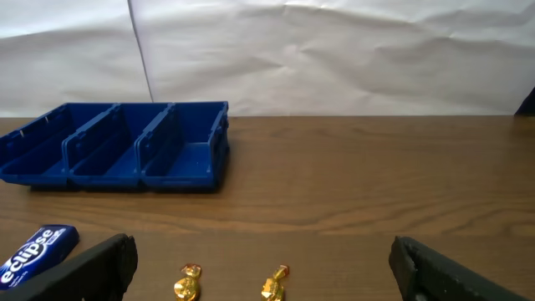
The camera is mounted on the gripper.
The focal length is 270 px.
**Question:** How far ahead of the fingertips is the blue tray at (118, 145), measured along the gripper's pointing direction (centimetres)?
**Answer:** 32.4 centimeters

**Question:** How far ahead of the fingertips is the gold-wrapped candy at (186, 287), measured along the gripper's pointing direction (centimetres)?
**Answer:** 9.3 centimeters

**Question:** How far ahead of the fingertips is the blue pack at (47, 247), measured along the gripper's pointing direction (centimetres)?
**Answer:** 11.6 centimeters

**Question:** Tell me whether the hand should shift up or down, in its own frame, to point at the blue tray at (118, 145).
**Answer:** down

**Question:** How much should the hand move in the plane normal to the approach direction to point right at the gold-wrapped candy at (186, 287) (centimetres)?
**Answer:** 7.8 centimeters to the left, then 16.2 centimeters down

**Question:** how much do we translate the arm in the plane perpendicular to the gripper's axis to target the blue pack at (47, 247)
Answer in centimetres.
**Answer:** 22.1 centimeters to the left, then 13.8 centimeters down

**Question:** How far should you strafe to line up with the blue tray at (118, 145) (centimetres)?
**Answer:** 25.0 centimeters to the left

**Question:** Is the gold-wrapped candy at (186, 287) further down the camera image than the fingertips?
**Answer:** yes

